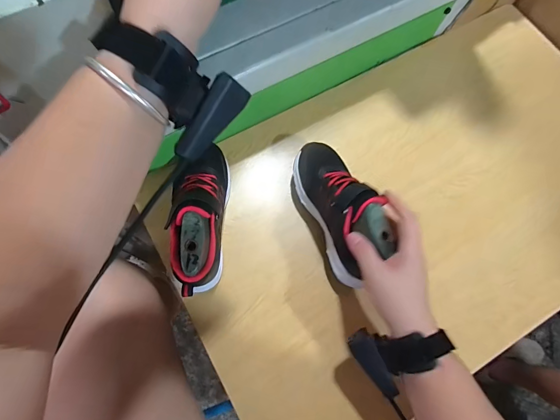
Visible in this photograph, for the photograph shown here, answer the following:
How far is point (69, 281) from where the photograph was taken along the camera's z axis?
0.20 m

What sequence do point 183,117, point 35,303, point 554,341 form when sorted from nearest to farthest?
point 35,303, point 183,117, point 554,341

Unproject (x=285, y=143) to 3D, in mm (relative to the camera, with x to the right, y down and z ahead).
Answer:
(7, -111, 544)

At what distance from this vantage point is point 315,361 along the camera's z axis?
1.441ft

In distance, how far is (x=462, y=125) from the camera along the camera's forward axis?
57.9 centimetres

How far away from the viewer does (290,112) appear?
0.55 m

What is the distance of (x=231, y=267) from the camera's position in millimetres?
470

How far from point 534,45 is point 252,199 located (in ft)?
1.98

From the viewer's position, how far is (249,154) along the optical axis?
531 mm

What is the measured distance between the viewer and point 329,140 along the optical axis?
0.56 meters

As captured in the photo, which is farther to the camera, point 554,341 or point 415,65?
point 554,341

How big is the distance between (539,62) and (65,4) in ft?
2.46

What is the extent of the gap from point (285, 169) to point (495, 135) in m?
0.36

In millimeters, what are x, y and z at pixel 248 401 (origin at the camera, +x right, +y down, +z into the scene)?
(-42, 248, 419)

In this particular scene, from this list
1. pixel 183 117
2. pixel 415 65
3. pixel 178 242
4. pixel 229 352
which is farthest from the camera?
pixel 415 65

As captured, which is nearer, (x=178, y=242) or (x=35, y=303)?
(x=35, y=303)

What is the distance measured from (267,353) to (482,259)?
0.34m

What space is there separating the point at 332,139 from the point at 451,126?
0.20 m

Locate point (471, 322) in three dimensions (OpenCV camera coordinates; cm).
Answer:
(26.9, 15.9, 48.3)

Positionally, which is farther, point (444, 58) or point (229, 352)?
point (444, 58)

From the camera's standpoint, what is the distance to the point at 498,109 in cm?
59.7

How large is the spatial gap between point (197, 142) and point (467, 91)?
0.56 meters

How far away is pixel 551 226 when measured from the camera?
52.1cm
